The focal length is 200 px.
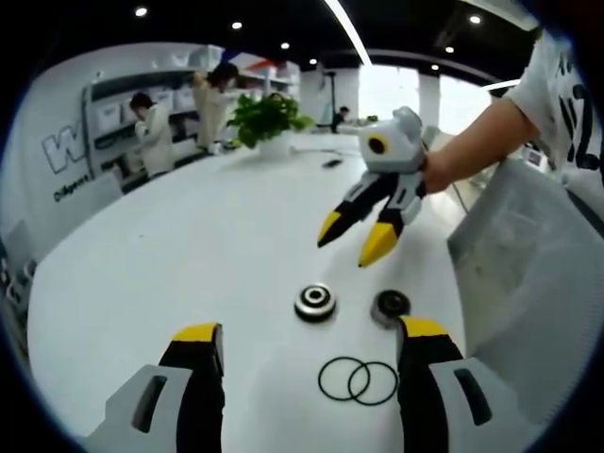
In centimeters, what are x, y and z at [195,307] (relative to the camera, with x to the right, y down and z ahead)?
(-13.2, 9.0, 20.0)

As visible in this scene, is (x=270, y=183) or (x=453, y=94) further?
(x=453, y=94)

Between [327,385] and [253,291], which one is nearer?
[327,385]

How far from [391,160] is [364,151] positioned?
0.037 meters

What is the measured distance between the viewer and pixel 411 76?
3.100 meters

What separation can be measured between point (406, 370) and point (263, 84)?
391.3 cm

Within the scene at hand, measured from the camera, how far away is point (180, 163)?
6.744ft

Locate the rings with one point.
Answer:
(359, 380)

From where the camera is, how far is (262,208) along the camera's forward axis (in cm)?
41.4

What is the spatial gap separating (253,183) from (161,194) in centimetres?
35.4

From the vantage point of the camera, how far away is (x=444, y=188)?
245mm

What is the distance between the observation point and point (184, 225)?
368mm

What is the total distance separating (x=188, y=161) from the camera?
2130 mm

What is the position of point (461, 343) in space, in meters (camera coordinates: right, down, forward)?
(0.164, 0.119, 0.138)

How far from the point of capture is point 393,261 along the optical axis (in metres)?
0.258

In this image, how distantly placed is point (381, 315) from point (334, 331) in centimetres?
4.8

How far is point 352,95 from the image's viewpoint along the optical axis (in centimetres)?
389.2

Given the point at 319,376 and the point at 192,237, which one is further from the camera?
the point at 192,237
